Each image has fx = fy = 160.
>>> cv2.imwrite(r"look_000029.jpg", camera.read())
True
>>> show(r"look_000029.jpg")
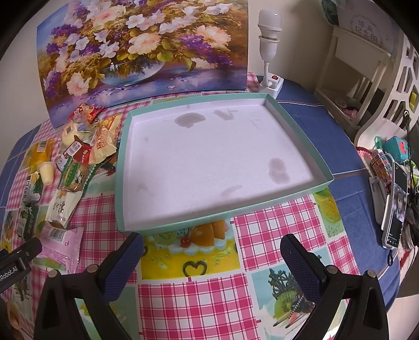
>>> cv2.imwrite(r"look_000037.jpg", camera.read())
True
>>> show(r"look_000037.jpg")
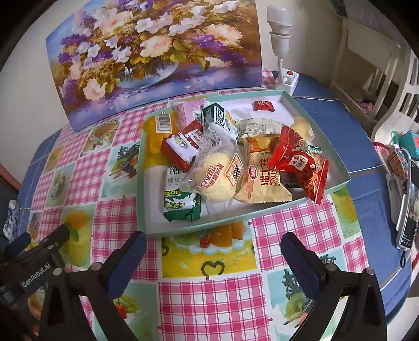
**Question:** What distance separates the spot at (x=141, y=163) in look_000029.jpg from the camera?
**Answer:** Roughly 23.5cm.

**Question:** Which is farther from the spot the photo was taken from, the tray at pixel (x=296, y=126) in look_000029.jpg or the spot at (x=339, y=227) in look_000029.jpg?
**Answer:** The tray at pixel (x=296, y=126) in look_000029.jpg.

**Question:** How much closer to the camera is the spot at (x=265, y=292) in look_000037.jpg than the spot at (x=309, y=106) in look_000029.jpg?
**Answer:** 22.0cm.

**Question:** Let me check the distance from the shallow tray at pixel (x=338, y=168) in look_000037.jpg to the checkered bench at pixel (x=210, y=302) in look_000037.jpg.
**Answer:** Roughly 25.5cm.

